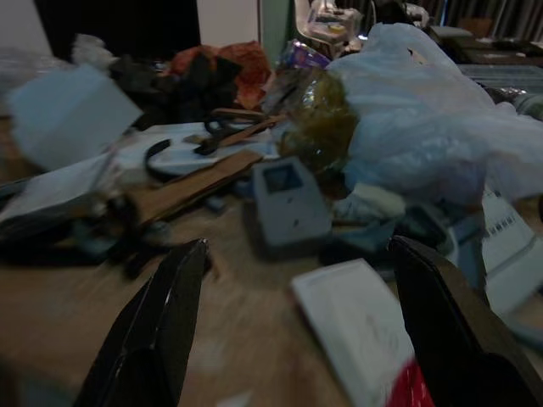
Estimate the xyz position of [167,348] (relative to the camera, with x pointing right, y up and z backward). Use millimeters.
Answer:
(-21, -31, -71)

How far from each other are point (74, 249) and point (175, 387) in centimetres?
18.9

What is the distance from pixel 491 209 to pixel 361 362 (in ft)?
0.480

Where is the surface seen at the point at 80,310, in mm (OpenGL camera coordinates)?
(-106, -63, -190)

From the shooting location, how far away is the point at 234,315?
0.609 ft

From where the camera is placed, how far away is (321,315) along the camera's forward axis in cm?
17.5

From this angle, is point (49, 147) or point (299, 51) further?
point (299, 51)

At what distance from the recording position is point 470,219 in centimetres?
22.5

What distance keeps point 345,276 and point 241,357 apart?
0.072 metres

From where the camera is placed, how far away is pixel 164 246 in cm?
22.9

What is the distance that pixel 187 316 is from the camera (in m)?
0.084

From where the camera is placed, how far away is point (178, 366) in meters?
0.078

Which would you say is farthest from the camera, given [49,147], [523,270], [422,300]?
[49,147]

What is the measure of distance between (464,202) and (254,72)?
358 mm

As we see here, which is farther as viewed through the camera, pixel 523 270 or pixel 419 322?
pixel 523 270

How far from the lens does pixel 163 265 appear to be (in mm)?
89

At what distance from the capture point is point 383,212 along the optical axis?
23.6 cm

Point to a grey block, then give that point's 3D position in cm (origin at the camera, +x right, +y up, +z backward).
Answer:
(288,204), at (1.2, -0.5, -24.4)
